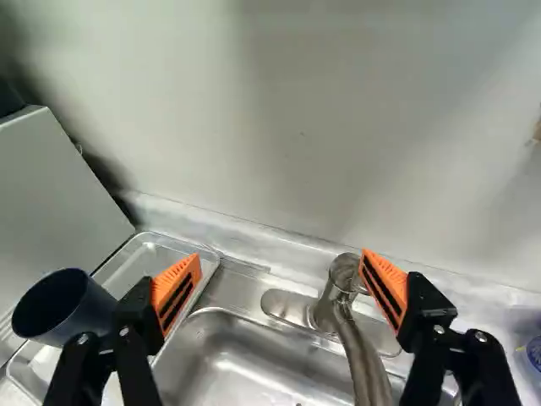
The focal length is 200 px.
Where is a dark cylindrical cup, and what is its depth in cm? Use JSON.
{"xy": [66, 304], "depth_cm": 28.3}
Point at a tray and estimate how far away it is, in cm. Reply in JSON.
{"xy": [149, 253], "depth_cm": 49.0}
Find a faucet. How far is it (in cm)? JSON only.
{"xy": [331, 312], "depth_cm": 27.7}
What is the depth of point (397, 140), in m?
0.24
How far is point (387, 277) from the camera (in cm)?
13.8
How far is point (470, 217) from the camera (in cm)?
27.6
